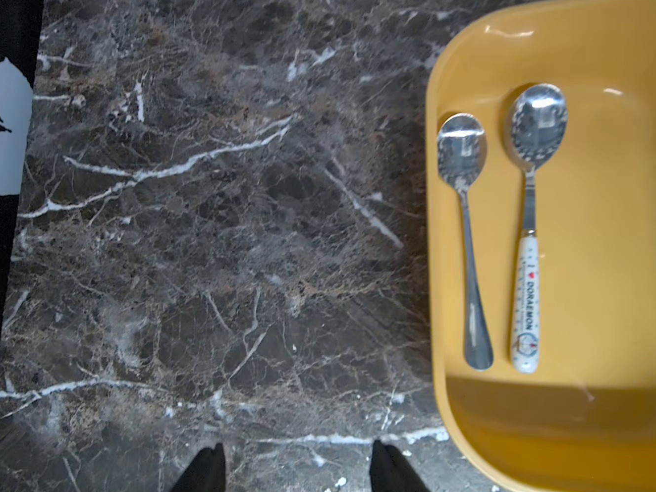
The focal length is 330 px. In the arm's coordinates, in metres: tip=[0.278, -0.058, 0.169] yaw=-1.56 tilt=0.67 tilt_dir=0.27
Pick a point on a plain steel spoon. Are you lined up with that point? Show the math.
Plain steel spoon: pixel (460, 139)
Where the gripper would land, going straight down: (334, 381)
Error right in the picture ≈ 0.092 m
Error up in the picture ≈ 0.154 m
Picture right, in the arm's axes = (cos(yaw), sin(yaw)) = (cos(-1.56), sin(-1.56)) = (0.011, -1.000)
Picture up, in the arm's axes = (-sin(yaw), cos(yaw)) = (1.000, 0.011)
Move = error right * picture right + error up * picture up = 0.092 * (0.011, -1.000) + 0.154 * (1.000, 0.011) = (0.155, -0.090) m
Target = tip + move = (0.278, -0.058) + (0.155, -0.090) = (0.433, -0.148) m
Distance to move = sqrt(0.155^2 + (-0.090)^2) = 0.179 m
Lined up (within 0.02 m)? 0.179 >= 0.02, so no
